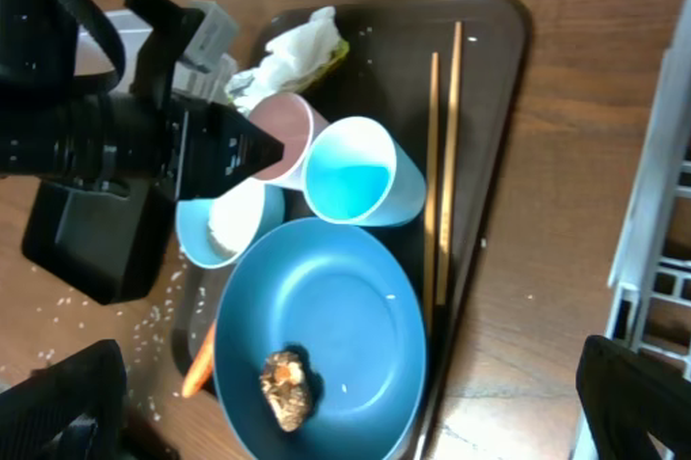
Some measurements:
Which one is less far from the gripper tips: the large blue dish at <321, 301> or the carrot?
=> large blue dish
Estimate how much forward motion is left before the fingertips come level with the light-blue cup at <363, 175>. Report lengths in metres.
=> 0.266
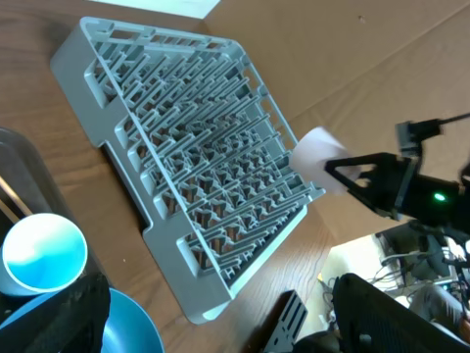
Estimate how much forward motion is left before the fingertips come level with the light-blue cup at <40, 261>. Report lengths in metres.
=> 0.199
